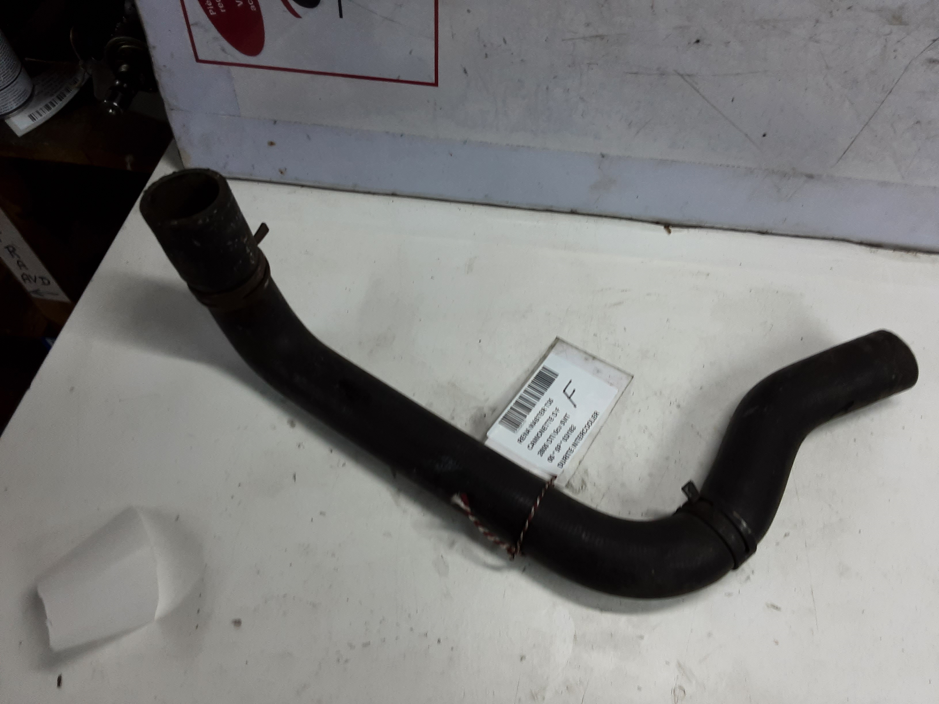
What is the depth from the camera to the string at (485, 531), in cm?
48.3
